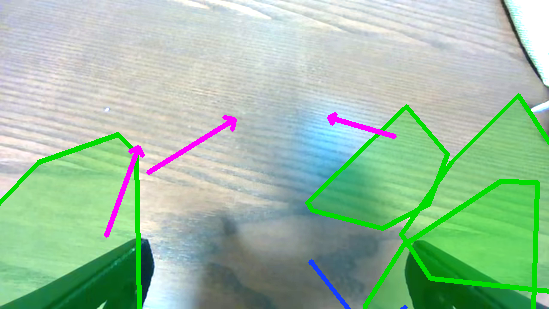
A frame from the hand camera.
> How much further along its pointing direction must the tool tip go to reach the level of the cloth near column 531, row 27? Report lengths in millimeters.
Around 245 mm.
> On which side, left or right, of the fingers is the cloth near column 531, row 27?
Right.
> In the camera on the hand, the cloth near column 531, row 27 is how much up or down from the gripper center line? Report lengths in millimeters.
65 mm up.
